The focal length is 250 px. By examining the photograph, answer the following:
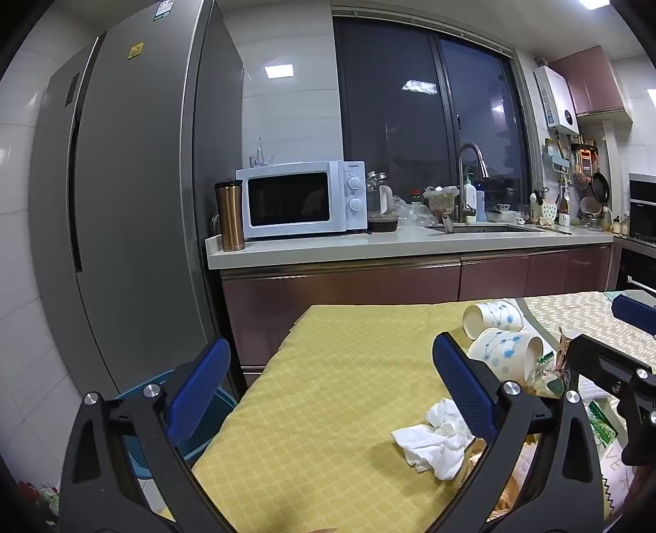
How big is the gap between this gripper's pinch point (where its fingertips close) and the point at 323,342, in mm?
239

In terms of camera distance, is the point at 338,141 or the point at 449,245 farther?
the point at 338,141

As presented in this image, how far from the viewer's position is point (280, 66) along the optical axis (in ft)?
3.269

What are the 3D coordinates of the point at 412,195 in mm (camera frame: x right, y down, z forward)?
(431, -367, 1254)

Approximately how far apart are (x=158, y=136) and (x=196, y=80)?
211 mm

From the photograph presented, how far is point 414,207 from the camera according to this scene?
45.07 inches

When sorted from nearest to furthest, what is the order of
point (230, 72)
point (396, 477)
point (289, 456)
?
point (396, 477), point (289, 456), point (230, 72)

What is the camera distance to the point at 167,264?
549 mm

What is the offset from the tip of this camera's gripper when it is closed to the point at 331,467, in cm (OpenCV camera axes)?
(0.1, 12.9, 2.5)

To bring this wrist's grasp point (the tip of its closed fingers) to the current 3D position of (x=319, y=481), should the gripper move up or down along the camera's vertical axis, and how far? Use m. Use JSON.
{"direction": "down", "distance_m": 0.133}

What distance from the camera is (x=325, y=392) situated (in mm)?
252

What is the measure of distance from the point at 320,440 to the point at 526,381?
19.8 cm

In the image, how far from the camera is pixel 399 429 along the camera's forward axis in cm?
17.1

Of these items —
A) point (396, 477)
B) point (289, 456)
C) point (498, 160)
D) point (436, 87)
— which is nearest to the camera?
point (396, 477)

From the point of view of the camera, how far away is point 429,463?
13.4cm

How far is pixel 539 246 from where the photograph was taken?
0.734 meters

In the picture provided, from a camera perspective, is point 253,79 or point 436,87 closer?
point 253,79

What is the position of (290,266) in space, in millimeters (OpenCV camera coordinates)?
(-111, 4, 680)

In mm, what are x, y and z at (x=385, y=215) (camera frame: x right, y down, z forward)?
(237, -216, 1078)

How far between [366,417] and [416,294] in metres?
0.562

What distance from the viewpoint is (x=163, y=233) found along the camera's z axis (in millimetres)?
531

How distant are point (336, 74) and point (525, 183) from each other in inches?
60.78

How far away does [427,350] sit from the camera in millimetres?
315

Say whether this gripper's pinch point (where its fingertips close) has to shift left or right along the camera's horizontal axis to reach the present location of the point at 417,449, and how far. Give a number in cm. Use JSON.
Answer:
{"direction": "right", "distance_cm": 6.6}

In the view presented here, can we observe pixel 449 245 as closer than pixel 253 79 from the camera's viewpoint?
Yes

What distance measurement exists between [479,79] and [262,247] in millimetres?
1865

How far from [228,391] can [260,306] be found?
32.4 cm
